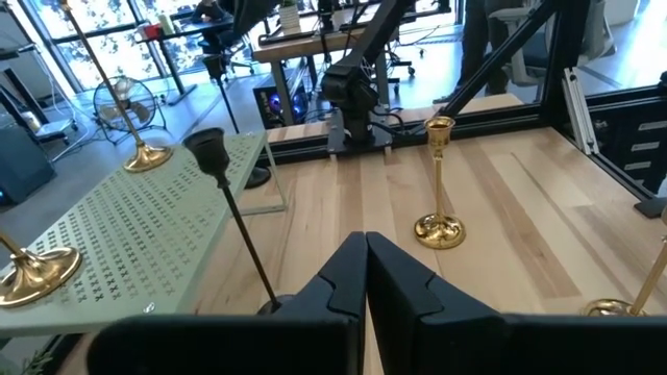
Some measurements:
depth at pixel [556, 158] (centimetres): 56.2
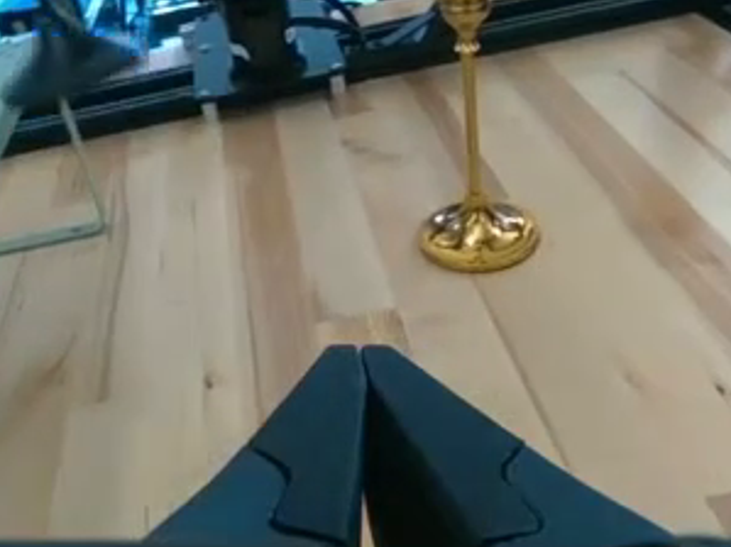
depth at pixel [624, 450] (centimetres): 34.6
